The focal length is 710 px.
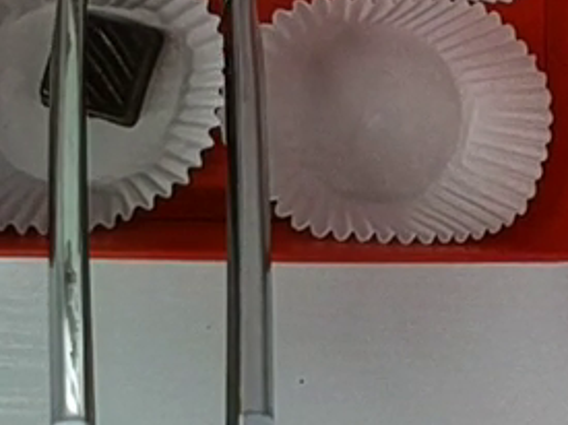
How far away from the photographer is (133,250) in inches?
5.58

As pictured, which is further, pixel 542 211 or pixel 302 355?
pixel 302 355

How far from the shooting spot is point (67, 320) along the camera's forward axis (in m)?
0.076

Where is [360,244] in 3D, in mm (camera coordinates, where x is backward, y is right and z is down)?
(-166, 18, 7)

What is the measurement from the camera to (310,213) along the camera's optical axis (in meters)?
0.174

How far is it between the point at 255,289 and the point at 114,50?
0.107 m

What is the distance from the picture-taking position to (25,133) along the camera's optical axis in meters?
0.179

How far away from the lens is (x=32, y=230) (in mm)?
158

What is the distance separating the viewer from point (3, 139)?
0.178 metres

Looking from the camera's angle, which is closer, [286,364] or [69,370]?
[69,370]

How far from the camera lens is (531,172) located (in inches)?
7.05

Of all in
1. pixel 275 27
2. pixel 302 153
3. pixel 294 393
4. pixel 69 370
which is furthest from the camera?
pixel 294 393

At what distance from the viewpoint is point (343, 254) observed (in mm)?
148

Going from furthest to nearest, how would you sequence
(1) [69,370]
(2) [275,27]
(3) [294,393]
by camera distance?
(3) [294,393] → (2) [275,27] → (1) [69,370]

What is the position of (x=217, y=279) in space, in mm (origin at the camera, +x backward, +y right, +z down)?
(-198, -18, 19)

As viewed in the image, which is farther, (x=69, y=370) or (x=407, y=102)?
(x=407, y=102)

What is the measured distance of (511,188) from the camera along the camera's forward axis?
18.2cm

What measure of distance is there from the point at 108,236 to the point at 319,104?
6.8 cm

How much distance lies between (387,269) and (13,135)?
0.111m

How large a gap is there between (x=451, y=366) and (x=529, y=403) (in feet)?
0.112

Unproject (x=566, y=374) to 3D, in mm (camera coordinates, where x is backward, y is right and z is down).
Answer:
(-222, 96, 52)

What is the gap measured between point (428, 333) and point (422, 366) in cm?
1.1

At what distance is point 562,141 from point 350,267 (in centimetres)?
7.0
